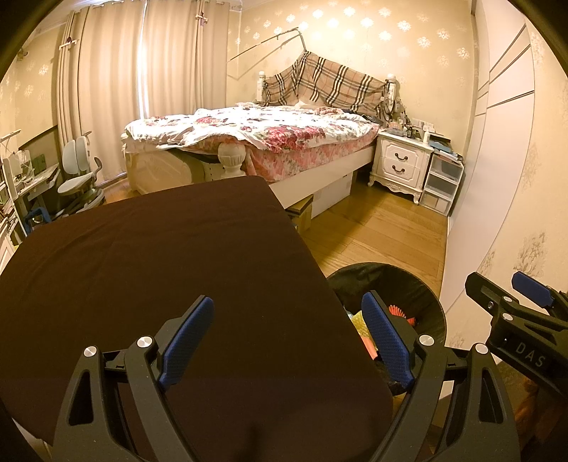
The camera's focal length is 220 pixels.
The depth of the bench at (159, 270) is 24.3 cm.
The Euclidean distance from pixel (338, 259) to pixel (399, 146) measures 123.1 cm.
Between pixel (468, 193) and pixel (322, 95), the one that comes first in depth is pixel (468, 193).
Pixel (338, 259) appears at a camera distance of 113.0 cm.
